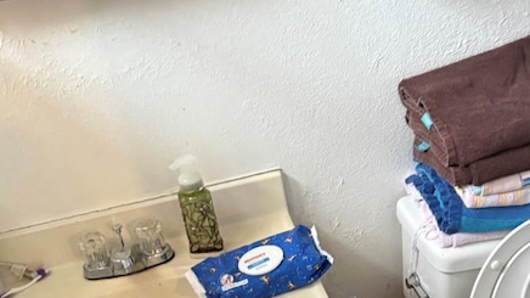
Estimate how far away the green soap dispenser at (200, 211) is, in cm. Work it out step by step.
Opposite edges: (185, 156), (208, 254)
Actual size ≈ 17.7 cm
Size in the image = √((208 − 185)² + (254 − 156)²) = 101 px
Focal length ≈ 710 px
Depth = focal length × actual size ÷ size in the image = 710 × 17.7 ÷ 101 = 124.4 cm
